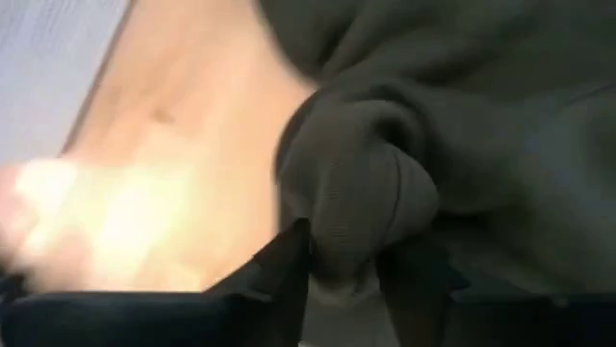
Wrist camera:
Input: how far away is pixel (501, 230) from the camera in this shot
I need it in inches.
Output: 6 in.
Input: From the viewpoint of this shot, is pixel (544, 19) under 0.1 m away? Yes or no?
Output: no
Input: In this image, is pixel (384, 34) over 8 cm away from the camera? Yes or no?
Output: yes
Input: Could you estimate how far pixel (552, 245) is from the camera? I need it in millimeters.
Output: 142 mm.
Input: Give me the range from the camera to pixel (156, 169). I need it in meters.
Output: Looks like 0.22 m.
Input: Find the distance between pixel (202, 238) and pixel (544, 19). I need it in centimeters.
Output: It comes to 23 cm.
